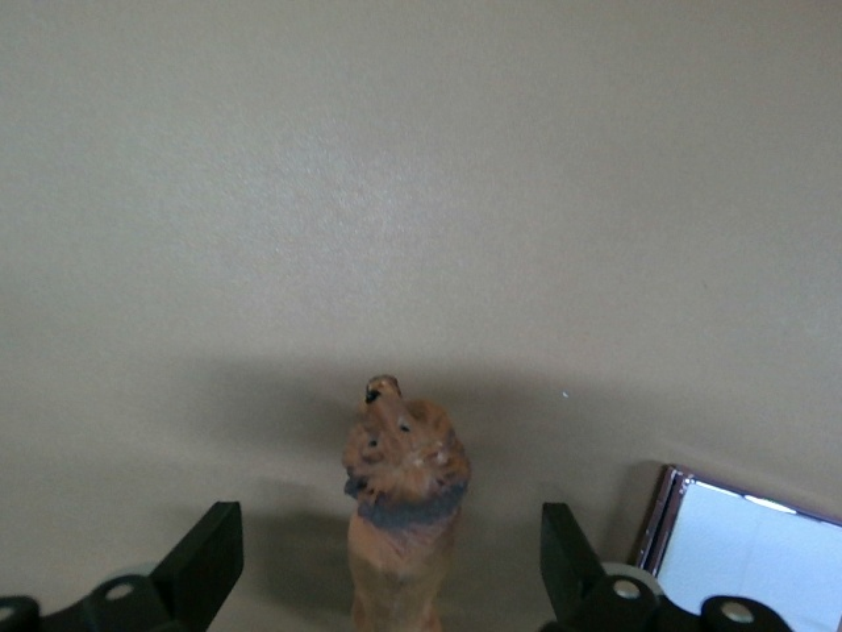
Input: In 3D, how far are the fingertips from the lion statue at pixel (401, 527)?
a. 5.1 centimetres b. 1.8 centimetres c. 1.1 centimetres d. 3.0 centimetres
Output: d.
